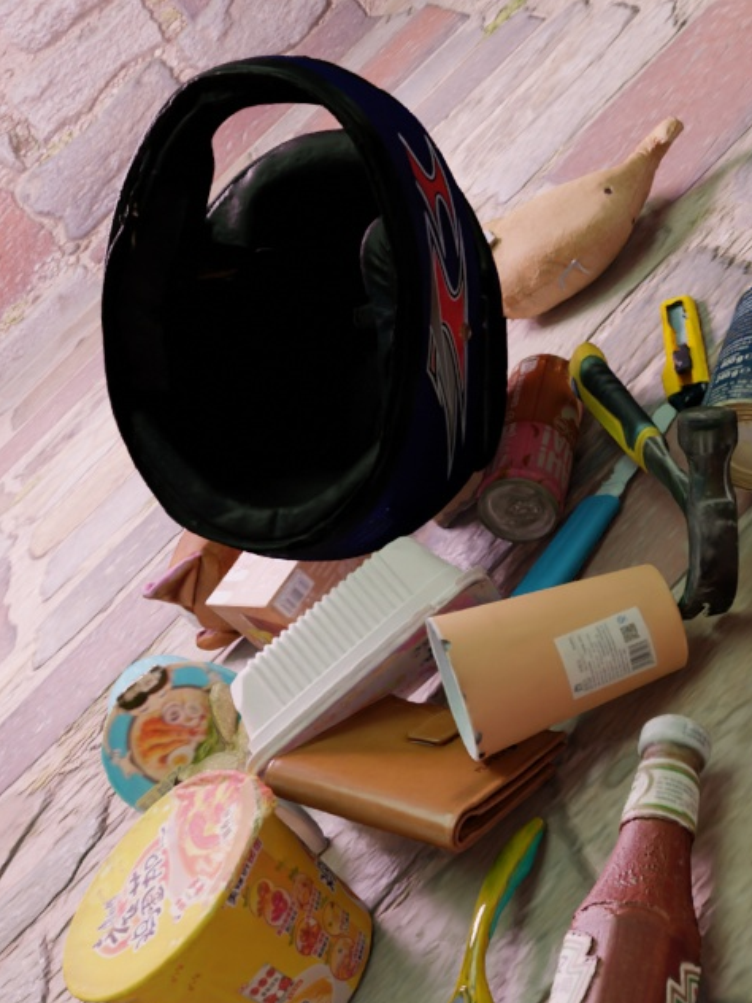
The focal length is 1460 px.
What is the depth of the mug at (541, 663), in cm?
76.0
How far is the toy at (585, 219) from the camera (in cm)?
120.3
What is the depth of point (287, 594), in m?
1.02
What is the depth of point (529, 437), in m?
0.97
